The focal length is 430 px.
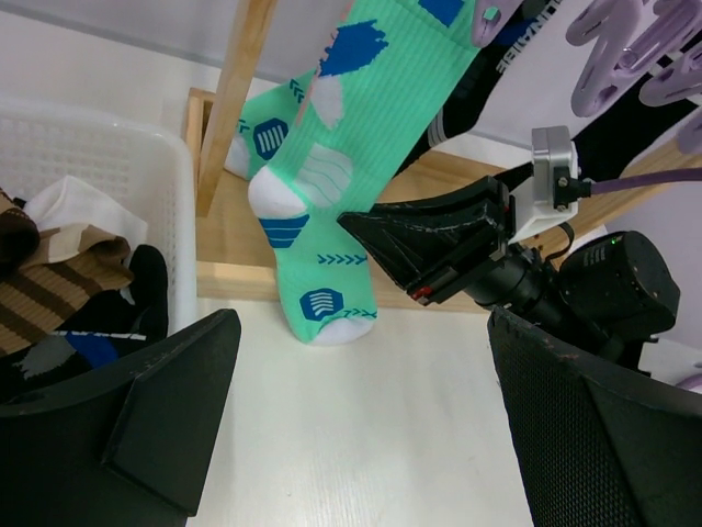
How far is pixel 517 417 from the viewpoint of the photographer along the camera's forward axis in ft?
0.399

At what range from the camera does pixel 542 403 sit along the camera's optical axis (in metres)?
0.104

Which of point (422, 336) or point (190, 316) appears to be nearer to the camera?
point (190, 316)

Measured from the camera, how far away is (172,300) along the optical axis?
0.327 meters

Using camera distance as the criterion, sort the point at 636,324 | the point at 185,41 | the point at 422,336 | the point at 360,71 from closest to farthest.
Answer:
1. the point at 360,71
2. the point at 636,324
3. the point at 422,336
4. the point at 185,41

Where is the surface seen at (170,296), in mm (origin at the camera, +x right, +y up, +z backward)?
(-145, -25, -331)

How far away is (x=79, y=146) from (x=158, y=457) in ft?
1.193

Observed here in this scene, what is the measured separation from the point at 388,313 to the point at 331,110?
0.955ft

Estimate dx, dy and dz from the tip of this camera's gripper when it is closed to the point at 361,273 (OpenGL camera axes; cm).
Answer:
(0.4, 1.0, -27.4)

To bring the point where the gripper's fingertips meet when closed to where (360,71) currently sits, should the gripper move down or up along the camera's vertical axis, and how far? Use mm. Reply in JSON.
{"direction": "up", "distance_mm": 143}

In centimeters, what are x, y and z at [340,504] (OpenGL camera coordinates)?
(-1.5, -22.8, -40.5)

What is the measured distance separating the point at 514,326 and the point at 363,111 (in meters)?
0.216

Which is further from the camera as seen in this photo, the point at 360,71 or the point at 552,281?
the point at 552,281

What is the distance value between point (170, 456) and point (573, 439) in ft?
0.294

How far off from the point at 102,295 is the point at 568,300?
35.9 cm

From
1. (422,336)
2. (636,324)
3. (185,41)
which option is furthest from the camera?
(185,41)

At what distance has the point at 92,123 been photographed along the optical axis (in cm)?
35.4

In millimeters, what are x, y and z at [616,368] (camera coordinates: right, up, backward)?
(57, -23, -93)

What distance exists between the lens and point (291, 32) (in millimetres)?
590

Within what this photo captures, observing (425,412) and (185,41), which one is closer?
(425,412)

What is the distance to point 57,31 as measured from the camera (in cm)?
50.0

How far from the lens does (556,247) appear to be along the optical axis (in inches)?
25.61

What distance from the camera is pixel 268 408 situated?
41.5 cm

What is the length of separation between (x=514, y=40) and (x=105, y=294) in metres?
0.466

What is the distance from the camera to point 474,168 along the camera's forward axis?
0.667 metres

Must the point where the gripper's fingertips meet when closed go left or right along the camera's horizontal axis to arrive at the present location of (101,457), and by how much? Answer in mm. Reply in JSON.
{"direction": "left", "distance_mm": 45}

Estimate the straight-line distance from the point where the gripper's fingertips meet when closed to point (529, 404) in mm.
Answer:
60
